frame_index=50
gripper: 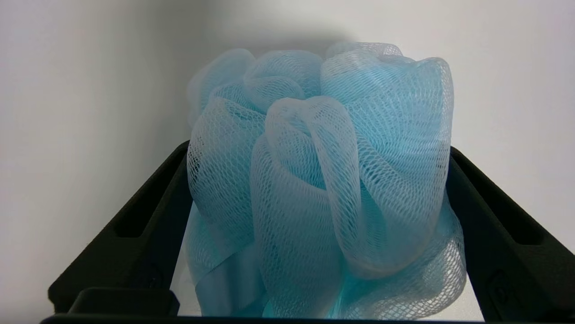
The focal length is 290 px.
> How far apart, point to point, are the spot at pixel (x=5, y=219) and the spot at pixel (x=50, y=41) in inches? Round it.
4 in
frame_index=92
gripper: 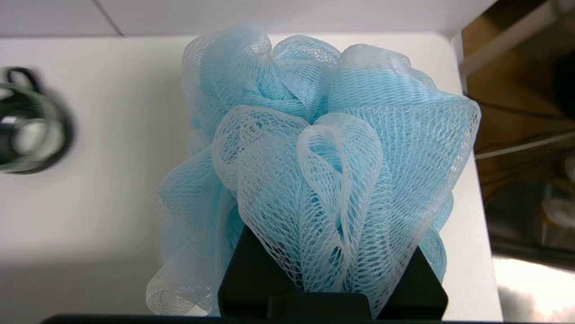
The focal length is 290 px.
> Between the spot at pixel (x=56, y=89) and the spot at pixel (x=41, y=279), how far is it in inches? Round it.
8 in
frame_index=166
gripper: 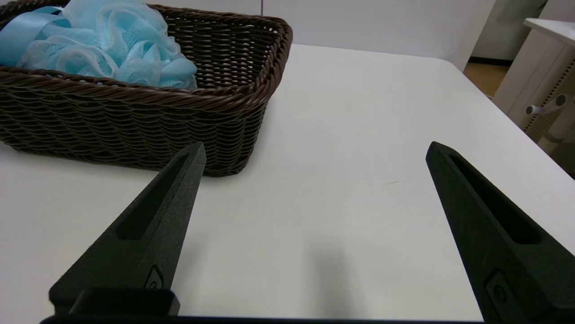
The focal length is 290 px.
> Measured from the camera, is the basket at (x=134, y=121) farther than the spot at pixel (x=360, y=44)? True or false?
False
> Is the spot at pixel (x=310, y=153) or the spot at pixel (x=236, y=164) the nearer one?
The spot at pixel (x=236, y=164)
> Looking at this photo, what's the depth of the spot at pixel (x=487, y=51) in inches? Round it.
95 in
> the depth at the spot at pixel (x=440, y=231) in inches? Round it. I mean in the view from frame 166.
10 in
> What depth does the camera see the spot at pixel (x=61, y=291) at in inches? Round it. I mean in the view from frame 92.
11 in
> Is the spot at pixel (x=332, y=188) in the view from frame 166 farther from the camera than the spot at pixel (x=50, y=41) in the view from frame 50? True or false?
True
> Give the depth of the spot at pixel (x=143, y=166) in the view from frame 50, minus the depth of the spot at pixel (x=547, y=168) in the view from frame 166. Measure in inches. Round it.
-6 in
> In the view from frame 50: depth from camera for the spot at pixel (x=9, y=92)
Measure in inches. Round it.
7 in
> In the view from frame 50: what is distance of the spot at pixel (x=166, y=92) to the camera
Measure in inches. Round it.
8 in
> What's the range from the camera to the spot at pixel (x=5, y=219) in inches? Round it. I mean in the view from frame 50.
7 in
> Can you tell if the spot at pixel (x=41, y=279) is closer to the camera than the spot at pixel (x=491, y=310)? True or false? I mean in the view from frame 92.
True
